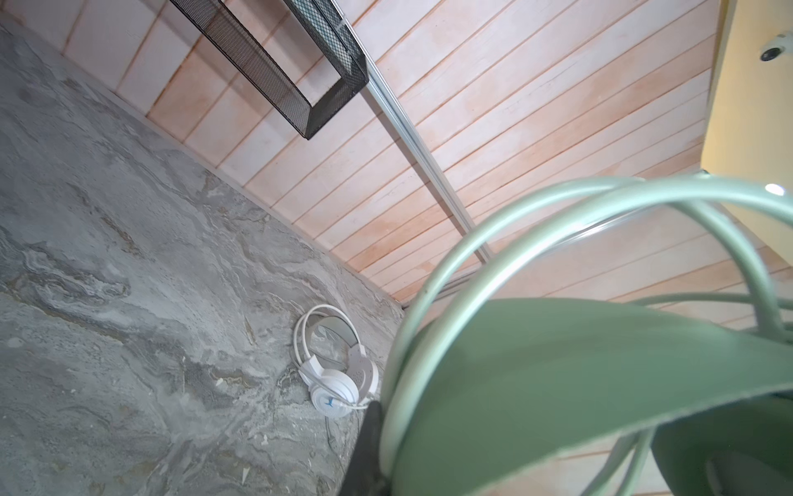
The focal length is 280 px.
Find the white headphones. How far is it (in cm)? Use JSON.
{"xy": [343, 391], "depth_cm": 52.0}
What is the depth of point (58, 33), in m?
0.437
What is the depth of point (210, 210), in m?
0.547
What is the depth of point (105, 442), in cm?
31.4
